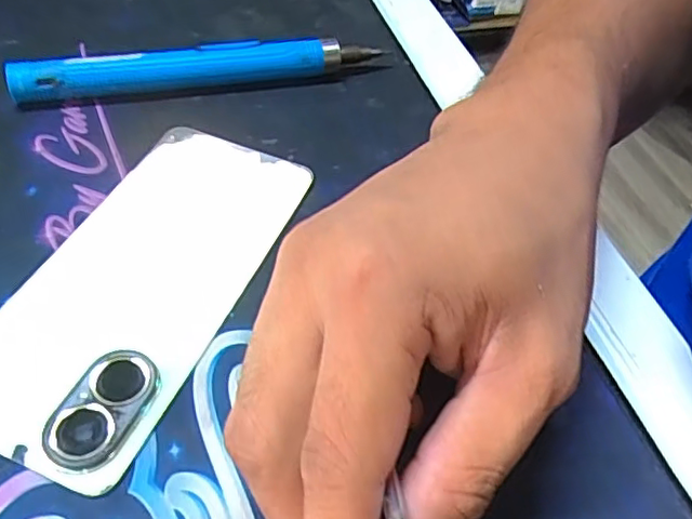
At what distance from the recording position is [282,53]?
32.6 cm

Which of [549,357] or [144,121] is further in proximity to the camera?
[144,121]

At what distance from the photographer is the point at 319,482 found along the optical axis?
148 millimetres

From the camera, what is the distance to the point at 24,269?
0.794 feet

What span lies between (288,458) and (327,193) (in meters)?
0.150

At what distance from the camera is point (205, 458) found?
0.655 ft

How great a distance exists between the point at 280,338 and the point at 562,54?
147 mm

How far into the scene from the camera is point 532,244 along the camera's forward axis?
0.523ft

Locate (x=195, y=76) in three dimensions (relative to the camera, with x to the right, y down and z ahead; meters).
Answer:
(-0.075, -0.091, 0.315)

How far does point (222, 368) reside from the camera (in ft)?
0.726

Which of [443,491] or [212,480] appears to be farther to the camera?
[212,480]

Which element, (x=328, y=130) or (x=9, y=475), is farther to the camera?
(x=328, y=130)

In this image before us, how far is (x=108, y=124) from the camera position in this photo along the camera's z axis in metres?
0.297

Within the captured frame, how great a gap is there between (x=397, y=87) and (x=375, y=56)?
0.82 inches

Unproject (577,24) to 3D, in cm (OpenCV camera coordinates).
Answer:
(8.7, -8.8, 24.6)

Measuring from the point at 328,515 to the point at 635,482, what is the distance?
0.377 feet

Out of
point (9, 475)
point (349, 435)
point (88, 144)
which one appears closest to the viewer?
point (349, 435)

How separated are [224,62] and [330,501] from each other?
23.6cm

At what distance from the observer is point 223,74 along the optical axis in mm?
318

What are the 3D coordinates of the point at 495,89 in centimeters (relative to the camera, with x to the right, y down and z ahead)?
(5.1, -5.8, 22.1)

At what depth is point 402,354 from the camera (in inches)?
5.83

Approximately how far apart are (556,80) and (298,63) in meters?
0.152

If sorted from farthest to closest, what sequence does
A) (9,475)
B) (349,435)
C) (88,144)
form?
(88,144), (9,475), (349,435)
